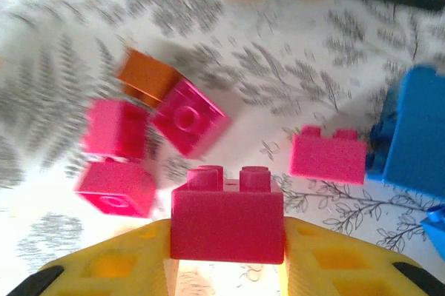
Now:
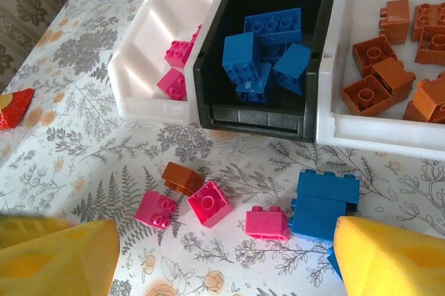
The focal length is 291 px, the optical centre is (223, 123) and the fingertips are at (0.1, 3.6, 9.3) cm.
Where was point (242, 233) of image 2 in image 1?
[270, 163]
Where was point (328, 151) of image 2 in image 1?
[442, 34]
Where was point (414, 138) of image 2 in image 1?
out of view
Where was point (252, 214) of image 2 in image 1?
[305, 141]
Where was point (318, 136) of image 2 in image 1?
out of view
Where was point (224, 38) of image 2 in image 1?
out of view
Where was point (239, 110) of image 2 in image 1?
out of view
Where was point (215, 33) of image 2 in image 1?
out of view
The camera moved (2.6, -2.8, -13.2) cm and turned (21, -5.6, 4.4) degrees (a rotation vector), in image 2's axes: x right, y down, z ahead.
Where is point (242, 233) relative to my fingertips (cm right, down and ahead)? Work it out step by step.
Same point in image 1: (270, 163)
Lens distortion: small
Corrected for the turn = (270, 163) rotated by (-21, 5.6, -4.4) degrees = (316, 280)
Shift in x = 316 - 242 = 74 px
Pixels from centre = 316 - 223 = 93 px
Depth = (focal length * move right - pixels from centre * move ahead) / shift = (291 * 2.6 - 93 * (-13.2)) / 74 = (756.6 - (-1227.6)) / 74 = 1984.2 / 74 = 26.8 cm
Right of the camera = (x - centre x) * depth / focal length = (242 - 223) * 26.8 / 291 = 1.7 cm
Down from the camera = (y - centre y) * depth / focal length = (233 - 123) * 26.8 / 291 = 10.1 cm
Offset = (right, down, depth) - fingertips = (1.7, 10.1, 26.8) - (0.1, 3.6, 9.3) = (1.6, 6.5, 17.5) cm
Between the fingers? no
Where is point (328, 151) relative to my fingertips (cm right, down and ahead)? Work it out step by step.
Same point in image 1: (442, 34)
Lens distortion: small
Corrected for the turn = (442, 34) rotated by (-21, 5.6, -4.4) degrees = (472, 123)
Shift in x = 472 - 328 = 144 px
Pixels from centre = 472 - 223 = 249 px
Depth = (focal length * move right - pixels from centre * move ahead) / shift = (291 * 2.6 - 249 * (-13.2)) / 144 = (756.6 - (-3286.8)) / 144 = 4043.4 / 144 = 28.1 cm
Right of the camera: about 10.3 cm
Down from the camera: about 2.7 cm
Offset = (right, down, depth) - fingertips = (10.3, 2.7, 28.1) - (0.1, 3.6, 9.3) = (10.2, -0.9, 18.8) cm
Between the fingers? no
